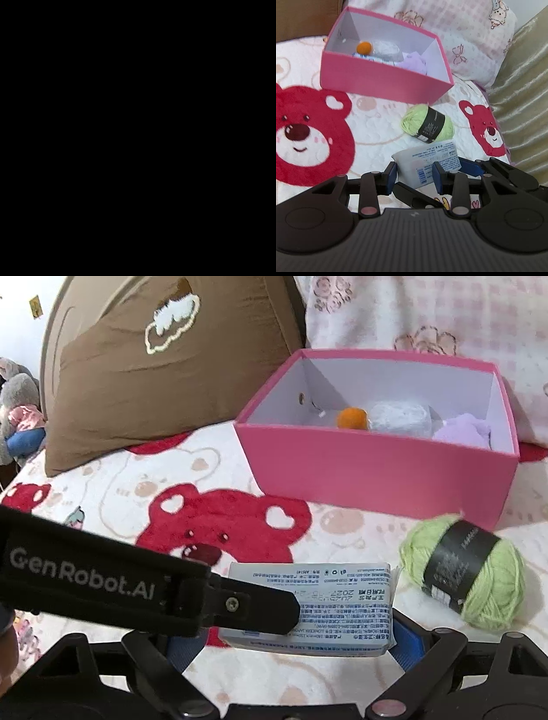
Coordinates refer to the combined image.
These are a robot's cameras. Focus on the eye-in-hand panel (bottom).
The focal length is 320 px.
> Which lies at the greater depth: the brown pillow at x=153, y=369 or the white tissue pack at x=315, y=609?
the brown pillow
> What is the distance between the camera and the pink-checked pillow at x=491, y=304? No need to be exact.
31 centimetres
> Okay, the point at x=135, y=295 versus the point at x=359, y=413: which one's closer to the camera?
the point at x=359, y=413
